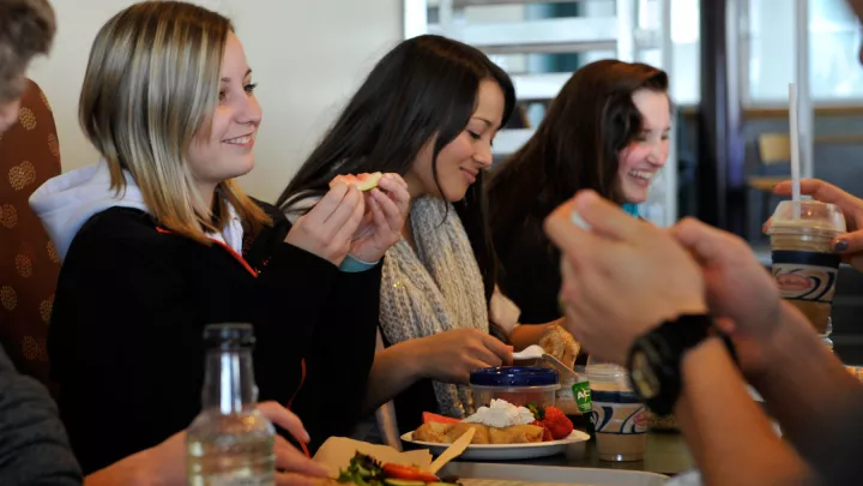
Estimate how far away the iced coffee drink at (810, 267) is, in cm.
218.7
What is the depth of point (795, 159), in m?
2.212
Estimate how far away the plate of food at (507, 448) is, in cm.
215.0
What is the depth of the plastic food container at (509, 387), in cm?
225.2
